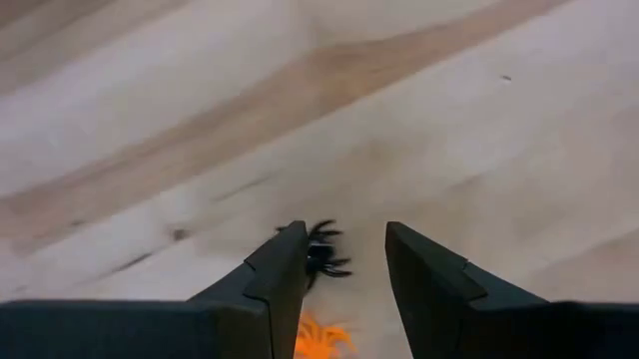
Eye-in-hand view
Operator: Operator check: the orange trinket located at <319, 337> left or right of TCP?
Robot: left
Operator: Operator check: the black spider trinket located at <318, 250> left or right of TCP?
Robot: left
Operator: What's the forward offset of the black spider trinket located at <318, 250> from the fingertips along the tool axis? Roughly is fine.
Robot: about 1 cm
